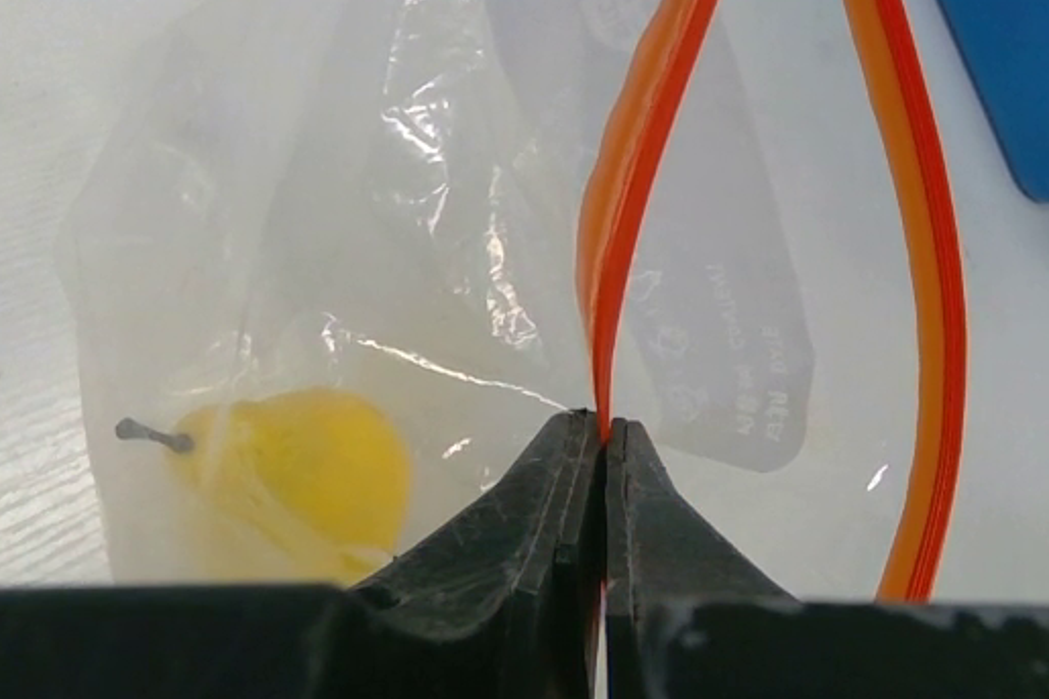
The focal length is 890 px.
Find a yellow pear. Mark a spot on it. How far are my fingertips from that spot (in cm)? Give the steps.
Where the fingertips would meet: at (605, 436), depth ≈ 14.9 cm
Yellow pear: at (294, 459), depth ≈ 30.4 cm
Forward = object depth - fingertip depth = 30.4 - 14.9 = 15.5 cm
Right of the fingertips ≈ -11.2 cm
Down from the fingertips ≈ 2.5 cm
Total distance = √(forward² + right² + down²) = √(15.5² + (-11.2)² + 2.5²) = 19.3 cm
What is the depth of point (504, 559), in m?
0.09
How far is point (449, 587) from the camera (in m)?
0.08
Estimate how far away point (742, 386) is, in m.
0.42
